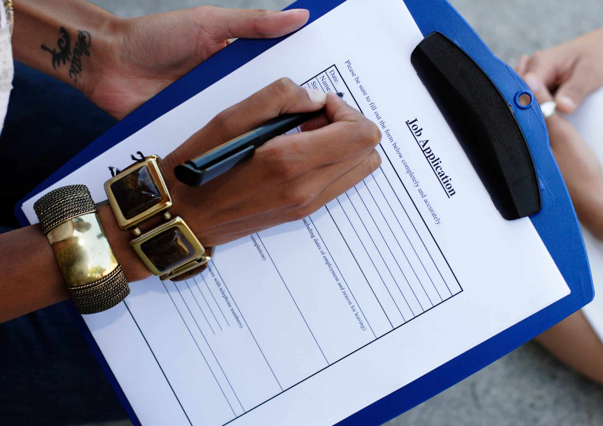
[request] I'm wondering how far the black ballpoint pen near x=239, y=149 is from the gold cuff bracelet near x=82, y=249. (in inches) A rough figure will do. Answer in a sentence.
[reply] As the crow flies, the gold cuff bracelet near x=82, y=249 to the black ballpoint pen near x=239, y=149 is 4 in.
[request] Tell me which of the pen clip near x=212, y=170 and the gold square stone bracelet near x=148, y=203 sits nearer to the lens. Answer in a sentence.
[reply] Looking at the pen clip near x=212, y=170 and the gold square stone bracelet near x=148, y=203, the camera sits closer to the pen clip.
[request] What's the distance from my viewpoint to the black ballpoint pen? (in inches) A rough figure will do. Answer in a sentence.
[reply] The distance from the camera to the black ballpoint pen is 9 in.
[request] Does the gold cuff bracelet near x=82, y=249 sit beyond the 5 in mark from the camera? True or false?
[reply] True
